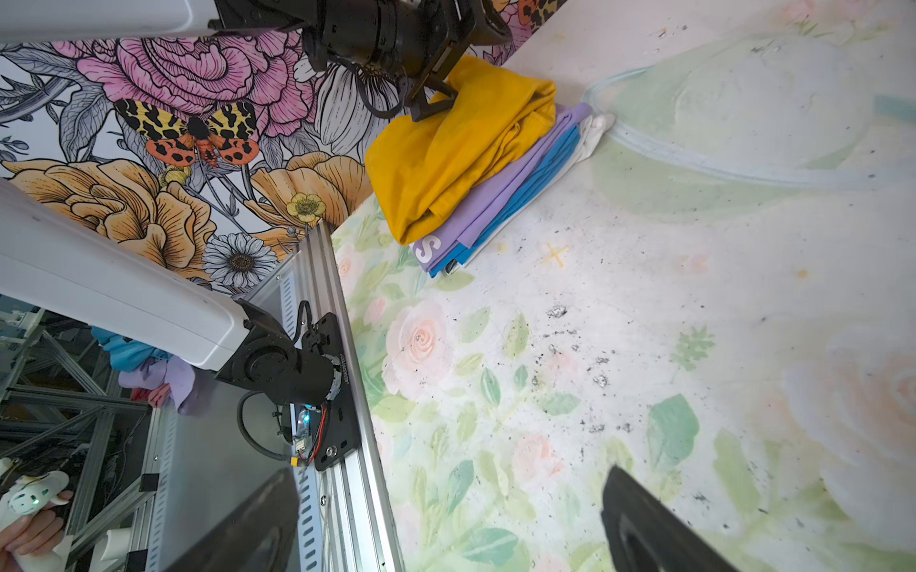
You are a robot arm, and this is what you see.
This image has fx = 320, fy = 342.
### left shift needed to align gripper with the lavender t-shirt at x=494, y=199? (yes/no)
no

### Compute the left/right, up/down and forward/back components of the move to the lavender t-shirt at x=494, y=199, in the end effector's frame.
right: 53 mm; up: 26 mm; forward: 289 mm

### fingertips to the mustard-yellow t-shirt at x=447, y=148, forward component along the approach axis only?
~326 mm

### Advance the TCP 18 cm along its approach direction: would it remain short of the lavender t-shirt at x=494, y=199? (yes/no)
yes

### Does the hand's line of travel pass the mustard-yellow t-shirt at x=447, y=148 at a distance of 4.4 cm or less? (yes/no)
no

